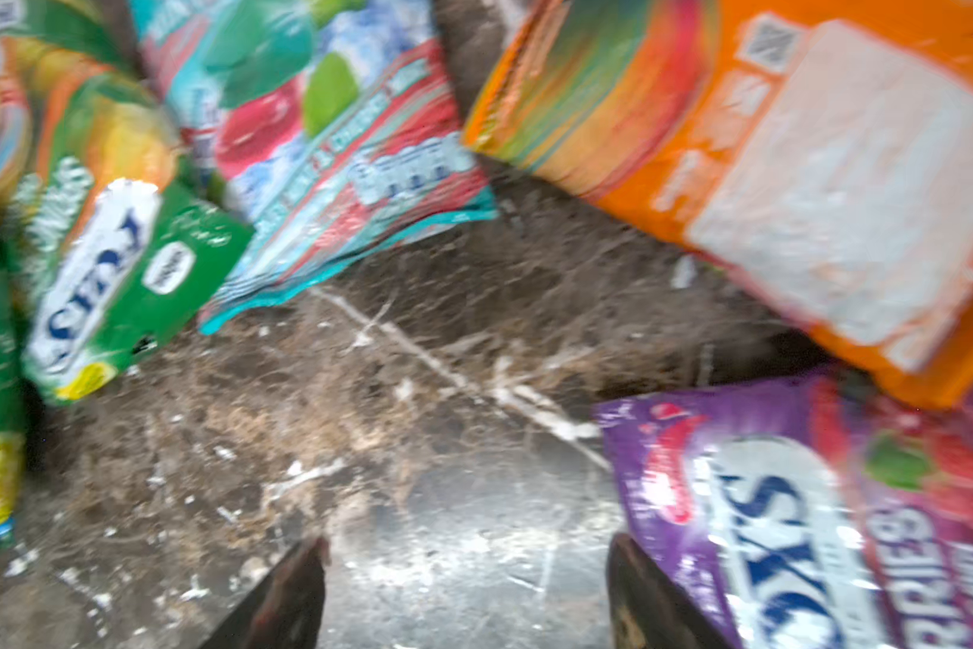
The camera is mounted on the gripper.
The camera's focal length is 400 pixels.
1. If the photo were read like a map with north at the top, which of the purple pouch at x=836, y=520 or the orange pouch at x=796, y=123 would be further south?
The purple pouch
2. Would taping a card over the right half of the image leave the purple pouch at x=836, y=520 mostly uncovered?
No
3. Swiping the orange pouch at x=796, y=123 away from the gripper: left or right, from the camera's view?
Right
